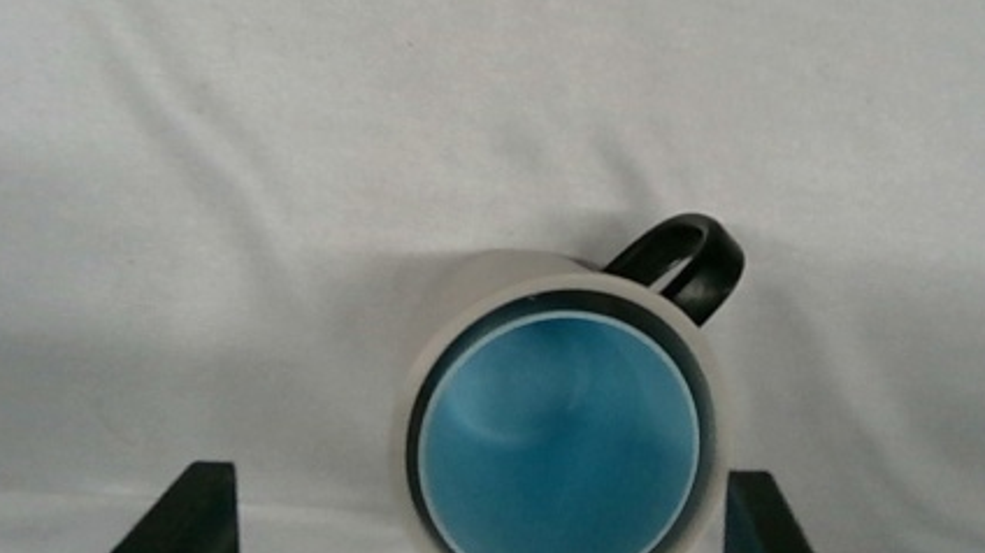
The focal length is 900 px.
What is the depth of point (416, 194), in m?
0.312
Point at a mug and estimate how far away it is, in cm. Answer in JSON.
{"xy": [561, 421], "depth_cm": 30.4}
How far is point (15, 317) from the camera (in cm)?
29.0
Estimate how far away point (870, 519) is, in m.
0.348
